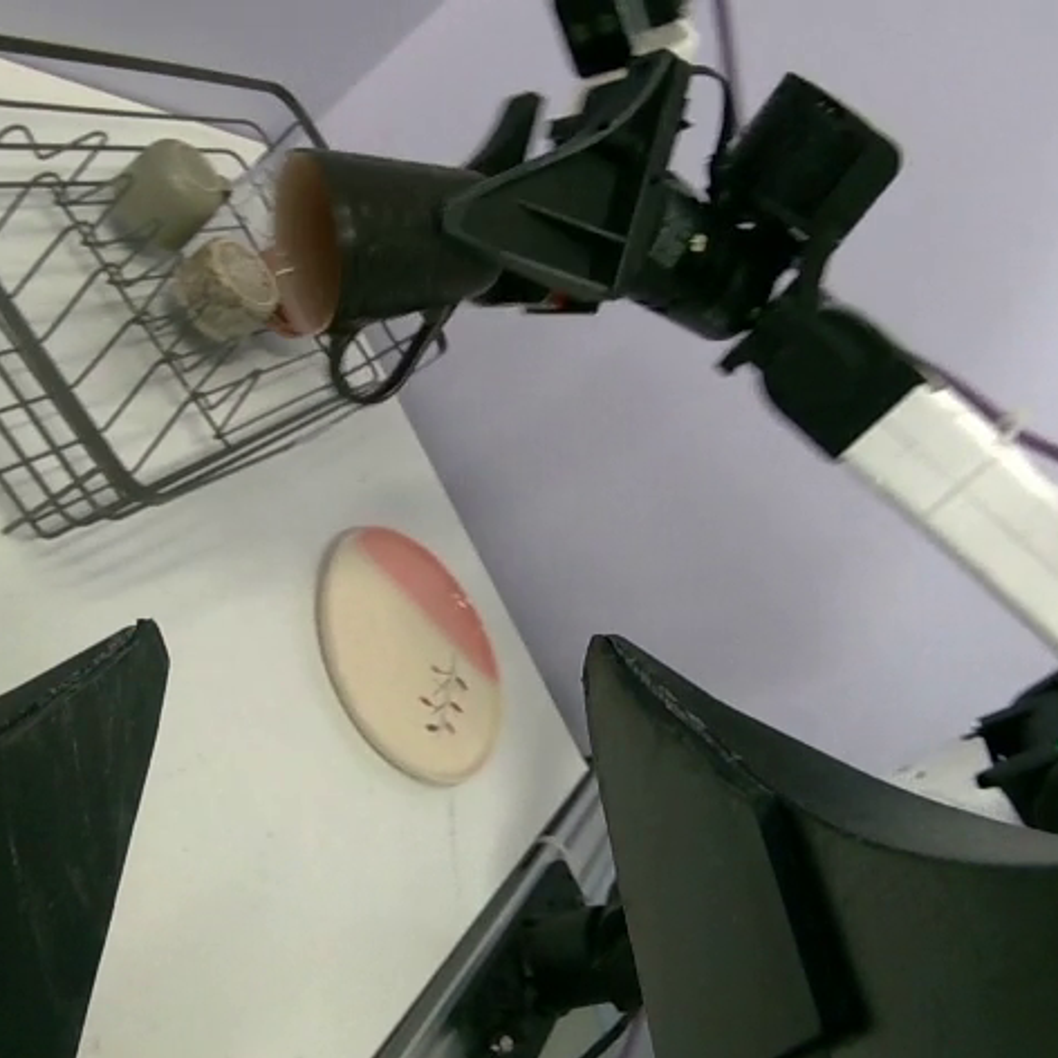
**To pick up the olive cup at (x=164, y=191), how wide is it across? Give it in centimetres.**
8.0

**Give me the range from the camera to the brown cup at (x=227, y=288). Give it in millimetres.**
601

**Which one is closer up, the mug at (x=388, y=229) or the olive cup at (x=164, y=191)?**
mug

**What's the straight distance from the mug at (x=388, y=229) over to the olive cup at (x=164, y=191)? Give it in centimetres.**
33.7

